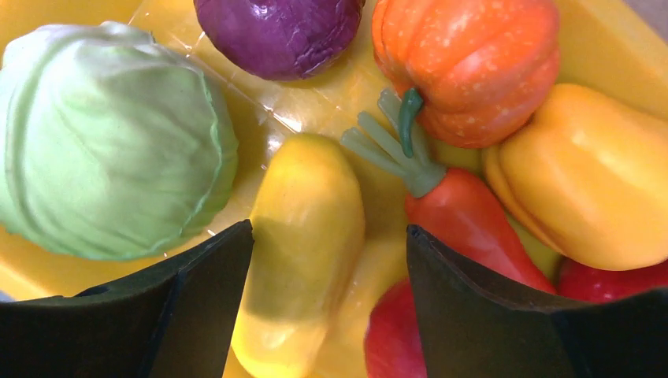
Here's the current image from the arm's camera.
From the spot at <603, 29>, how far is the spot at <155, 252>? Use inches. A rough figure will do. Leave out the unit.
8
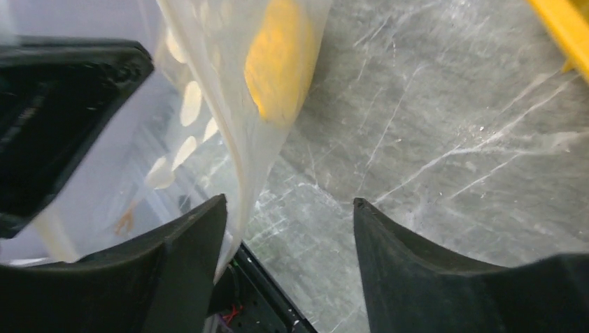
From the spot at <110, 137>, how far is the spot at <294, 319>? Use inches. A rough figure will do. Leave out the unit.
16
